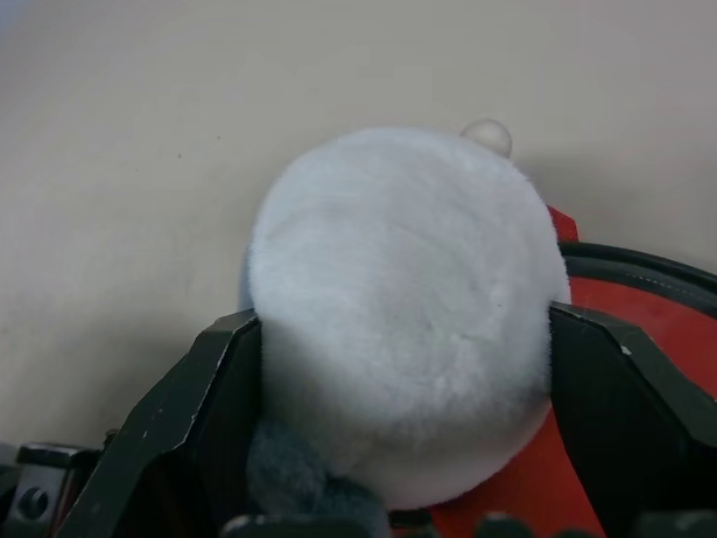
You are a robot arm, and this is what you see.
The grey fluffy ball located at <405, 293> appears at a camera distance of 8 cm.
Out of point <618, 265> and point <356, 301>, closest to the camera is point <356, 301>.
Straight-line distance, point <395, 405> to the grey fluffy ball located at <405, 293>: 2 cm.
